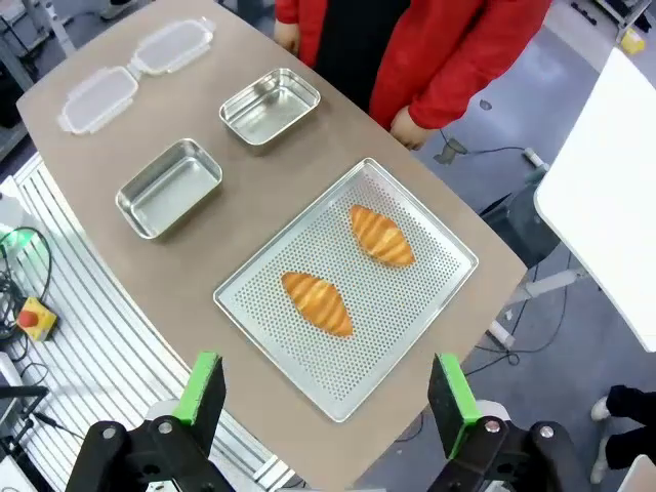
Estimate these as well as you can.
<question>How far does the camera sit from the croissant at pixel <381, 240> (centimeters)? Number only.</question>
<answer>63.6</answer>
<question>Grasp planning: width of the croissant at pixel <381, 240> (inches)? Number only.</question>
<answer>2.8</answer>
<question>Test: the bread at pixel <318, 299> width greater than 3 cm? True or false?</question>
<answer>true</answer>
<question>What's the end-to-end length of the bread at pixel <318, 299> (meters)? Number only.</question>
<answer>0.124</answer>
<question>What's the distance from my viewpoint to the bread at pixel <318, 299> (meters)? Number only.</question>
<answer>0.591</answer>
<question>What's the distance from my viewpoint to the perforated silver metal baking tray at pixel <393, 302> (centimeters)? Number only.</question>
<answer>65.5</answer>
